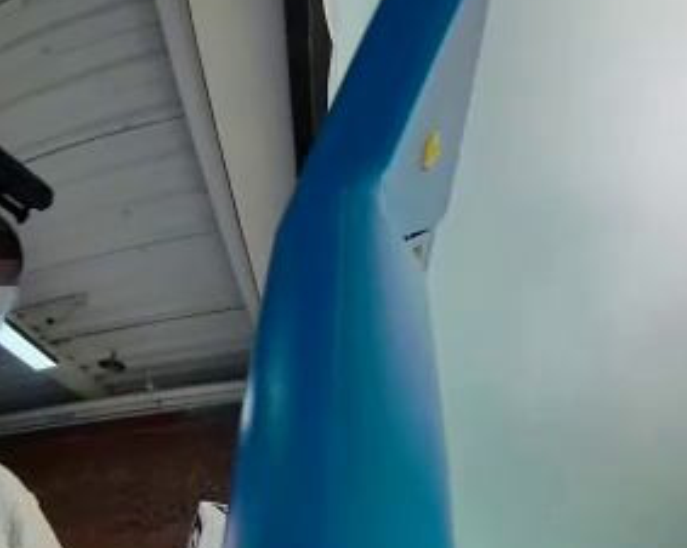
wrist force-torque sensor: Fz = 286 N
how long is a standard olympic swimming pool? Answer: An Olympic pool is 50 metres long.
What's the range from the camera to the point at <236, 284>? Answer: 2.51 m
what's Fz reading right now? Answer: Fz is reading 286 N.
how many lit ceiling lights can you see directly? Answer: There's one, at the left edge.
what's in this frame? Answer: A large, bent blue shape with a grey panel rises through the middle of an indoor scene, with a pale surface on the right and a light panelled ceiling and part of a person on the left.
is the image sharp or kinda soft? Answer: It's fairly soft, with blurry fine detail.
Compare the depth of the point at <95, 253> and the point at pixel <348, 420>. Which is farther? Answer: the point at <95, 253>
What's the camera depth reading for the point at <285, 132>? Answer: 1.49 m
